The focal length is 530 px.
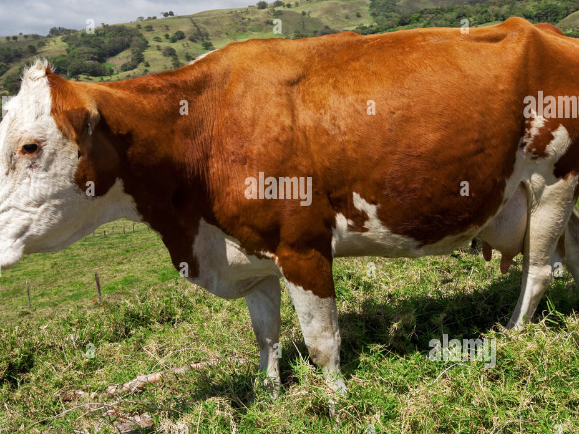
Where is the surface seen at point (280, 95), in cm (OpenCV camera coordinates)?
(-7, -92, 399)

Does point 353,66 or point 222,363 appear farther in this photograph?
point 222,363

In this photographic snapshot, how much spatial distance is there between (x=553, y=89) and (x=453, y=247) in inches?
60.5

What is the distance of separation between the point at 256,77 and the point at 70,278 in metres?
25.7

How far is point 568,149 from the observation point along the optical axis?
4.55m

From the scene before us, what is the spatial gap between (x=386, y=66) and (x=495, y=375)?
8.71 feet

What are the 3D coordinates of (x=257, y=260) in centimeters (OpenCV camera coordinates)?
(-25, 35, 419)

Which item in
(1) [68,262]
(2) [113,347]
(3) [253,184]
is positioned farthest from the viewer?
(1) [68,262]

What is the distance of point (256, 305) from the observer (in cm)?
481

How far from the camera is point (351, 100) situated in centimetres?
397

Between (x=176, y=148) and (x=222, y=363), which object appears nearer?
(x=176, y=148)

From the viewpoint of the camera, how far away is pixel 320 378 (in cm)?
421

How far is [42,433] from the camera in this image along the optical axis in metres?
4.47

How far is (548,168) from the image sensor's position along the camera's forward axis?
4.57 metres

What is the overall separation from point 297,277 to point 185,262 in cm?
91

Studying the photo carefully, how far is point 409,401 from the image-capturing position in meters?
4.03

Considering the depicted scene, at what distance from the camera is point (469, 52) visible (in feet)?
14.0

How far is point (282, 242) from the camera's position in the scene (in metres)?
4.02

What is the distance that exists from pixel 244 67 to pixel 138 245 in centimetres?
3033

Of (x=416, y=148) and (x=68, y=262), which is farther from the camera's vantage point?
(x=68, y=262)

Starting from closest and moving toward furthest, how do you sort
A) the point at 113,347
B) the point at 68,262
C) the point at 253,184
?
the point at 253,184, the point at 113,347, the point at 68,262

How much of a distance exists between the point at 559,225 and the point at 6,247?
444 cm

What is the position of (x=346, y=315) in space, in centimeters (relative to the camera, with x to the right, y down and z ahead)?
(65, 113, 604)
